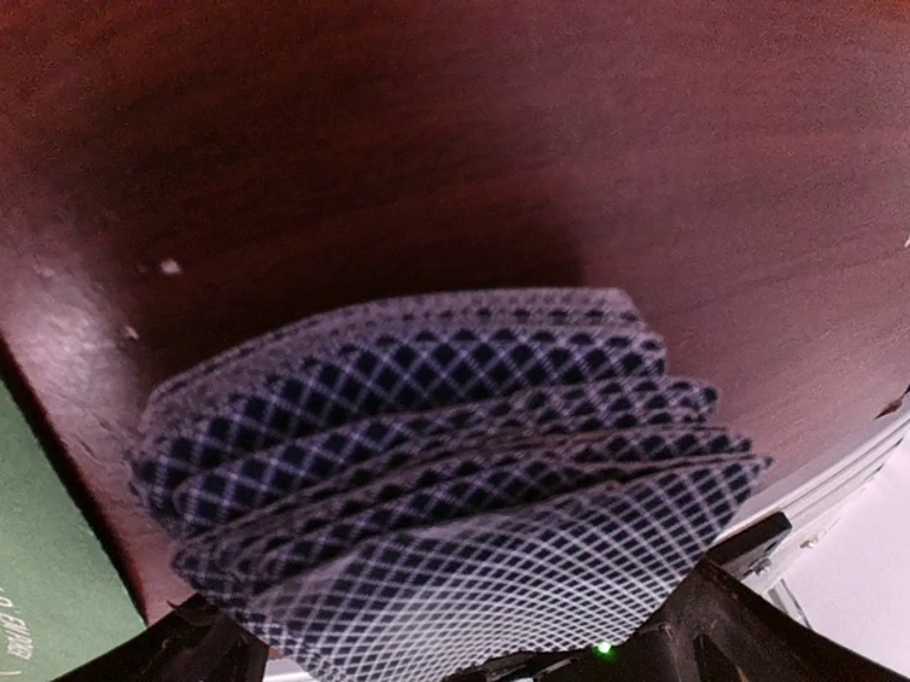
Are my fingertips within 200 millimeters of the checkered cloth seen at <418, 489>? yes
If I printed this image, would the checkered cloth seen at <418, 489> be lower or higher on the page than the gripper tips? higher
